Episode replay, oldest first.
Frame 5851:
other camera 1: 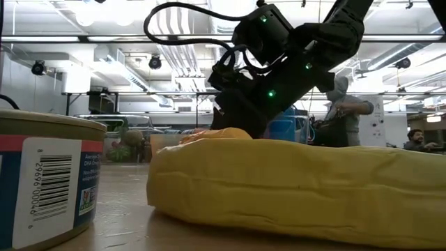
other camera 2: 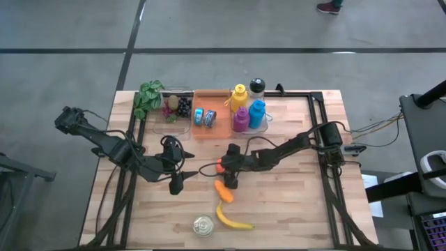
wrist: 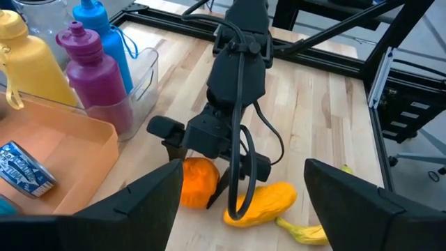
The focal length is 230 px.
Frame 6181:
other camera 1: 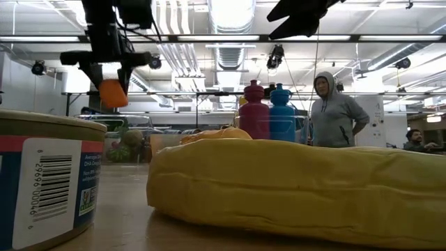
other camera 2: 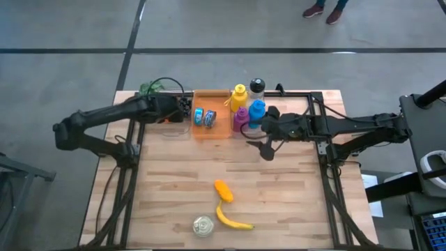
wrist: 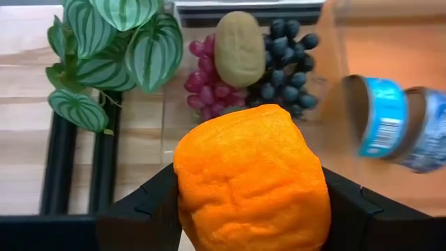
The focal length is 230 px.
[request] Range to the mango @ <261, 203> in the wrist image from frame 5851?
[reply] 328 millimetres
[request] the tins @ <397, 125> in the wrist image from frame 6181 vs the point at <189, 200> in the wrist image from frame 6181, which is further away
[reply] the tins @ <397, 125> in the wrist image from frame 6181
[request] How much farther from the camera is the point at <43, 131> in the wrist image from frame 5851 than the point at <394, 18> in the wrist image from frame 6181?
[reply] 123 millimetres
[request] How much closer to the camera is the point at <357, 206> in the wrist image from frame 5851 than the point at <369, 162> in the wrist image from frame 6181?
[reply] 198 millimetres
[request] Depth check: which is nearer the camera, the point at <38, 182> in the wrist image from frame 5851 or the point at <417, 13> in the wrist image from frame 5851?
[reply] the point at <38, 182> in the wrist image from frame 5851
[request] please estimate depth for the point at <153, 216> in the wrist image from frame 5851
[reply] 72 millimetres
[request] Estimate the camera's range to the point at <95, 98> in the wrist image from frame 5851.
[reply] 345 millimetres
